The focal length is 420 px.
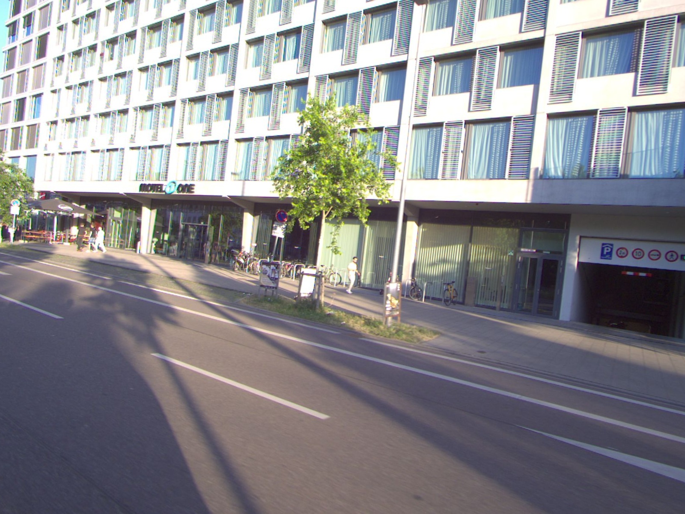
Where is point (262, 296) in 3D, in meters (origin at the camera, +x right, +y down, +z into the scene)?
(-2.86, 1.37, 15.27)

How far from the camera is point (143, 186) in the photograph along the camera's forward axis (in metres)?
30.3

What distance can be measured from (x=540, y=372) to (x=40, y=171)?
151 feet

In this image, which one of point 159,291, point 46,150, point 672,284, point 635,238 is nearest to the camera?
point 159,291

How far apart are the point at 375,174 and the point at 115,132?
28.3 m

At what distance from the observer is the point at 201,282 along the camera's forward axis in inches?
709

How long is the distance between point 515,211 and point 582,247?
9.70 feet

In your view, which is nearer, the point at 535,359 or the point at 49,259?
the point at 535,359

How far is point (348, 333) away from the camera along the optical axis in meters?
10.8

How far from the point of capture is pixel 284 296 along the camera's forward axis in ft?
52.5

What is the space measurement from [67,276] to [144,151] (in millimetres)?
17583

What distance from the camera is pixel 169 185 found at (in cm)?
2851

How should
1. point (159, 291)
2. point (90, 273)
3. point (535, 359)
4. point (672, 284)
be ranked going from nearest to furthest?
point (535, 359) < point (159, 291) < point (90, 273) < point (672, 284)

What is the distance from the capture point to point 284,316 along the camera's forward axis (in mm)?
12196

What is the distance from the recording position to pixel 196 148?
27.9m

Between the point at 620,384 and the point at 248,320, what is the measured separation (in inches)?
325

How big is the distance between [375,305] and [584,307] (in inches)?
506

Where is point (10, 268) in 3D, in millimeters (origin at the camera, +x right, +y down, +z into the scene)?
(-11971, 412, 15805)

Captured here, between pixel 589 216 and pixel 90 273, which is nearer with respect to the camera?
pixel 589 216

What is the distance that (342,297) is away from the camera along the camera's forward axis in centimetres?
1738

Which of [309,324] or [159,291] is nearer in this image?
[309,324]

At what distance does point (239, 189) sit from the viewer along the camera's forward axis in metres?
24.7

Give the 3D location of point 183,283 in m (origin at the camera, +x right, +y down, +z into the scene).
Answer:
(-6.52, 1.05, 17.64)
